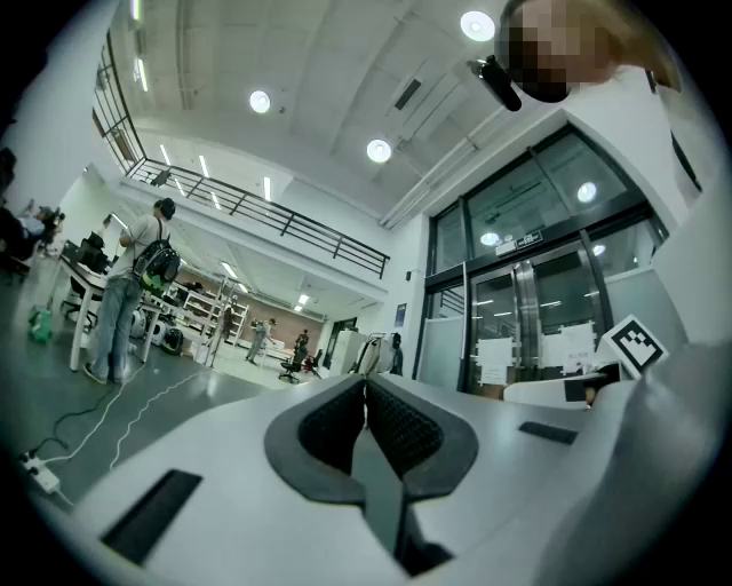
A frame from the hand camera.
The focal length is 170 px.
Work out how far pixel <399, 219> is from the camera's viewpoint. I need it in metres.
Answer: 4.372 m
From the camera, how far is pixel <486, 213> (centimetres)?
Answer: 251.6 cm
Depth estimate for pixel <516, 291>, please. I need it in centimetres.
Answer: 168.0 cm
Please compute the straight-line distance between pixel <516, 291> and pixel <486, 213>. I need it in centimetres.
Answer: 163.4 cm
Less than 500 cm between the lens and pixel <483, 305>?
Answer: Yes
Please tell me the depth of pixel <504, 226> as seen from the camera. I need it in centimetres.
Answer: 212.4 cm
